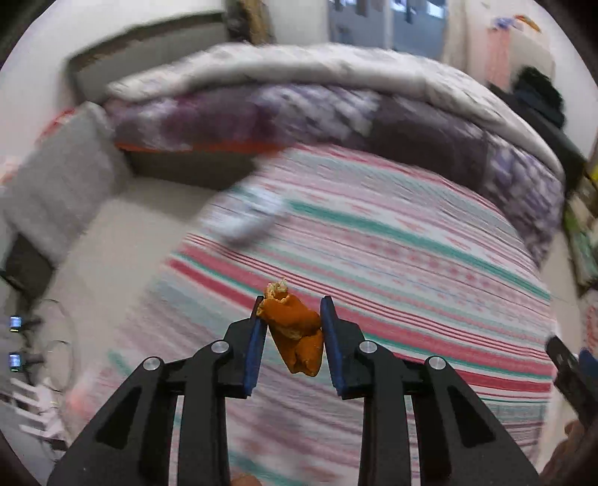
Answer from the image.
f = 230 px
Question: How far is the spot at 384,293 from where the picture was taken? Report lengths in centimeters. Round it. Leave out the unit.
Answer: 24

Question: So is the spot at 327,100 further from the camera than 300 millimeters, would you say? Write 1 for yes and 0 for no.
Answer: 1

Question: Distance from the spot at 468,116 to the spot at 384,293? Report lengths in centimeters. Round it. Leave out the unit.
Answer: 44

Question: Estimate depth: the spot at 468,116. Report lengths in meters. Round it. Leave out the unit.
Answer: 0.32

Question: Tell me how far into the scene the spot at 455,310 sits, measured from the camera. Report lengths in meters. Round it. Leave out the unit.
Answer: 0.22

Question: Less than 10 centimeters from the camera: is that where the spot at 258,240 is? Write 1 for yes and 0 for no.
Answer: 0

